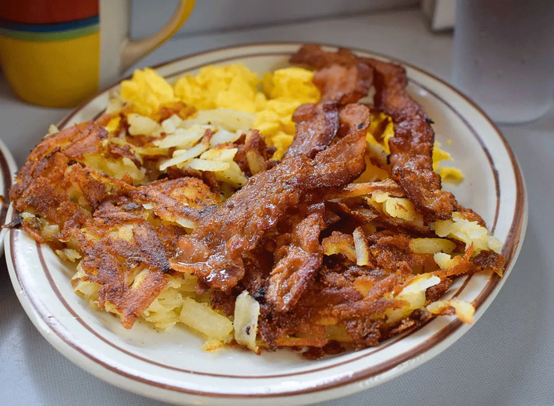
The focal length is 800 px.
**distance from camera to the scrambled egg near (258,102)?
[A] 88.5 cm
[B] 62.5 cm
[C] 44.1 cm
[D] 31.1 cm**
C

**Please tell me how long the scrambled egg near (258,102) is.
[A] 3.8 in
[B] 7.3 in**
B

